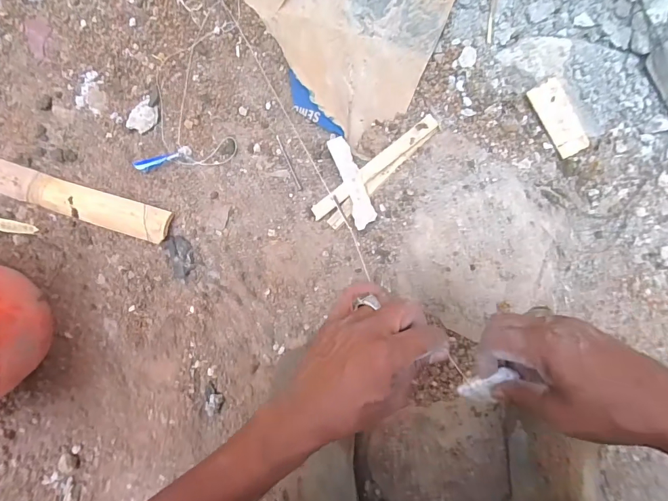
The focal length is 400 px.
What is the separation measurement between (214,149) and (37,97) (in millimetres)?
227

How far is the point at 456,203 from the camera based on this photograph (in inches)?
17.71

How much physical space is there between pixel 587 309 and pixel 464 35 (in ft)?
1.169

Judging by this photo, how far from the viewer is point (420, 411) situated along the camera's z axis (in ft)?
1.507

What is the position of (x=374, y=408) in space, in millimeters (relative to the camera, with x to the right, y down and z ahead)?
(29, 113, 282)

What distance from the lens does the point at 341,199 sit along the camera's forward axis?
0.459m

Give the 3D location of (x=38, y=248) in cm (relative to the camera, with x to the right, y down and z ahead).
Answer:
(-37.8, -0.2, 50.6)

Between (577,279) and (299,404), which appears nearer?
(299,404)

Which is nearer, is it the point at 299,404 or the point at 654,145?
the point at 299,404

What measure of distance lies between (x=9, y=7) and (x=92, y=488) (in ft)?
2.039

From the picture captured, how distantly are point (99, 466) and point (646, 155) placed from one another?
0.790 metres

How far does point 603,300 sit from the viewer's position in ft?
1.579

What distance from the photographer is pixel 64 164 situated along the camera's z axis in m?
0.491

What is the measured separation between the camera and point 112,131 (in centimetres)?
48.1

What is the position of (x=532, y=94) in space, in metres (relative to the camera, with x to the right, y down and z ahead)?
(0.224, -0.176, 0.445)

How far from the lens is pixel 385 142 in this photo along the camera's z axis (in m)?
0.458

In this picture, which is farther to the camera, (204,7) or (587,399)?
(204,7)

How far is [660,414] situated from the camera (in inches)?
9.40

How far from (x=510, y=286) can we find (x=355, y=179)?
216 millimetres

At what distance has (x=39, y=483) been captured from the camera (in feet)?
1.725

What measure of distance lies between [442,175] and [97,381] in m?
0.507
